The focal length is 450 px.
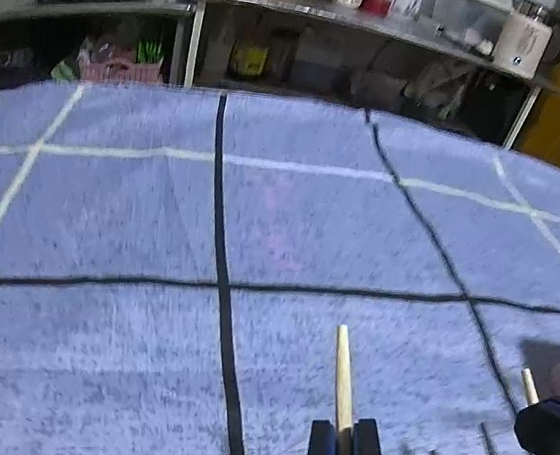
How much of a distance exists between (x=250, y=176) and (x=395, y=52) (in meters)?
1.305

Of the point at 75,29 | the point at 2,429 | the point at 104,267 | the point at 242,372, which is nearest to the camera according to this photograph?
the point at 2,429

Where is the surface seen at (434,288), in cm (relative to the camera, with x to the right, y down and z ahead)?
(10.4, 4.0, 28.8)

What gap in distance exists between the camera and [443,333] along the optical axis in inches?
10.26

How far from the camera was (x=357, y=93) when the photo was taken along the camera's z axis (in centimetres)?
148.7

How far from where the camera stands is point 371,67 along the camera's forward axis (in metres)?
1.492

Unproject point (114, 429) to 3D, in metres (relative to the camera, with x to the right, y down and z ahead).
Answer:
(-0.077, 0.086, 0.177)

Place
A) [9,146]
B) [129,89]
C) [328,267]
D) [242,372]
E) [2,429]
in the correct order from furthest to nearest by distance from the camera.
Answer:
[129,89], [9,146], [328,267], [242,372], [2,429]

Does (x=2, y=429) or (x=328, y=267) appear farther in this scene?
(x=328, y=267)

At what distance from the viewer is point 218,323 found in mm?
236

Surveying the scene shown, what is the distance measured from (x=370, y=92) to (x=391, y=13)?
11.62 inches

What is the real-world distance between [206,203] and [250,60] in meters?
1.200

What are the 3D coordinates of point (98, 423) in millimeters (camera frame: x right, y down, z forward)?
(-85, 83, 177)

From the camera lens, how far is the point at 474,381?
235mm

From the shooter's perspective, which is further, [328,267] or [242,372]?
[328,267]

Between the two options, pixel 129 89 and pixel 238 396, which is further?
pixel 129 89

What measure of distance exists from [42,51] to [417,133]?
1.097 meters

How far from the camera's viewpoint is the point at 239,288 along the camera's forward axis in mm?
260

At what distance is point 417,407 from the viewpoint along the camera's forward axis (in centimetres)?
21.5

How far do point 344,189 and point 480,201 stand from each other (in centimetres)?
15.2

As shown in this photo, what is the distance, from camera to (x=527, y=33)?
1076 mm

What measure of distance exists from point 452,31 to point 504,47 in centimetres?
22.4

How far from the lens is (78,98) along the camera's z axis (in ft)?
1.401
